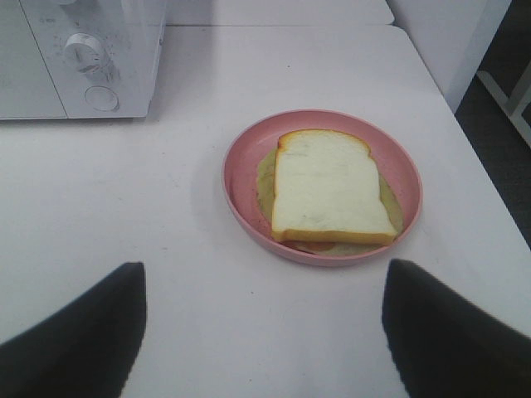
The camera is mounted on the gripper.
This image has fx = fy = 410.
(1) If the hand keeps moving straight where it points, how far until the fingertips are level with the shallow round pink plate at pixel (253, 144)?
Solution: 0.368 metres.
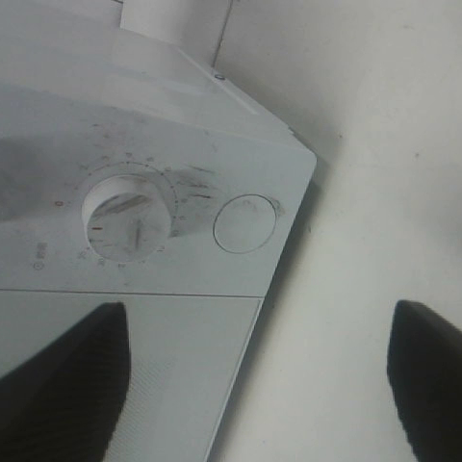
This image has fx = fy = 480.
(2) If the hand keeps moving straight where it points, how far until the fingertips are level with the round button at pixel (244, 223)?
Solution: 0.133 metres.
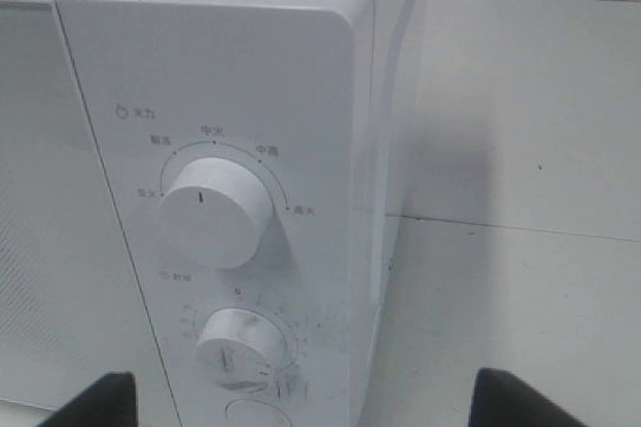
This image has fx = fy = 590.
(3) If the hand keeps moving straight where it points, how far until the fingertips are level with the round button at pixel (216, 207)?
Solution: 0.087 metres.
